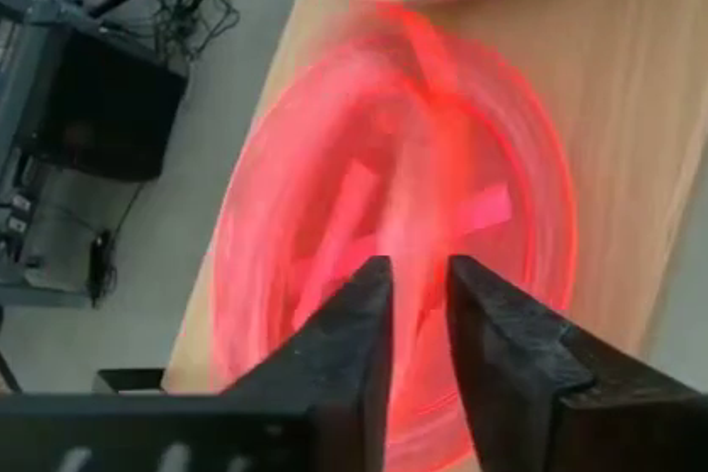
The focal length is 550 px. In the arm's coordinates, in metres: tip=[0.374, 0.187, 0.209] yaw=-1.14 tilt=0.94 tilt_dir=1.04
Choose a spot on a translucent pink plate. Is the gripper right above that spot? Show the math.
Translucent pink plate: pixel (532, 263)
Spot straight below the gripper: (669, 350)
Offset right in the image ≈ -0.002 m
Offset up in the image ≈ 0.014 m
Image right, in the arm's axes = (cos(yaw), sin(yaw)) = (cos(-1.14), sin(-1.14)) = (0.418, -0.909)
Image up, in the arm's axes = (-sin(yaw), cos(yaw)) = (0.909, 0.418)
Move = offset right × image right + offset up × image up = -0.002 × (0.418, -0.909) + 0.014 × (0.909, 0.418) = (0.012, 0.008) m
Target = tip + move = (0.374, 0.187) + (0.012, 0.008) = (0.386, 0.195) m
Distance to move = √(0.012² + 0.008²) = 0.014 m
Lined up (within 0.02 m)? 0.014 < 0.02, so yes
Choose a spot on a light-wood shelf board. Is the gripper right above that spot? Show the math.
Light-wood shelf board: pixel (664, 98)
Spot straight below the gripper: (669, 350)
Offset right in the image ≈ 0.040 m
Offset up in the image ≈ 0.054 m
Image right, in the arm's axes = (cos(yaw), sin(yaw)) = (cos(-1.14), sin(-1.14)) = (0.418, -0.909)
Image up, in the arm's axes = (-sin(yaw), cos(yaw)) = (0.909, 0.418)
Move = offset right × image right + offset up × image up = 0.040 × (0.418, -0.909) + 0.054 × (0.909, 0.418) = (0.066, -0.014) m
Target = tip + move = (0.374, 0.187) + (0.066, -0.014) = (0.440, 0.173) m
Distance to move = √(0.066² + (-0.014)²) = 0.067 m
Lined up (within 0.02 m)? 0.067 ≥ 0.02, so no
